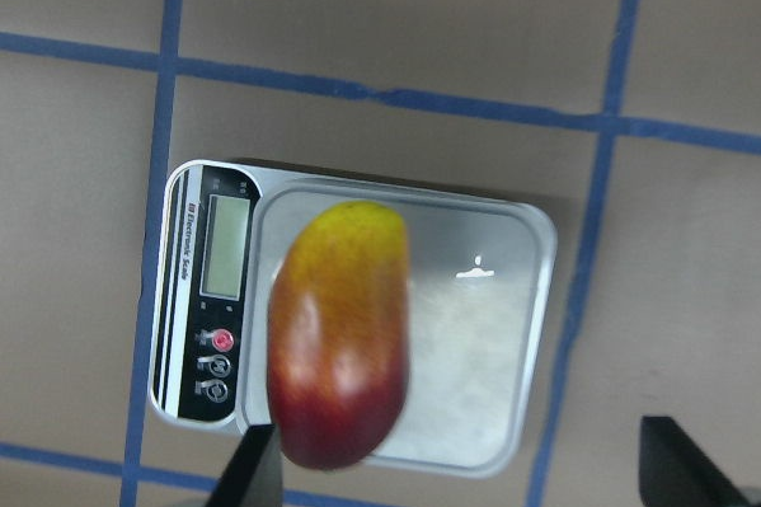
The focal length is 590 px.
Measured at the fingertips, my distance to the mango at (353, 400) is 9 centimeters.
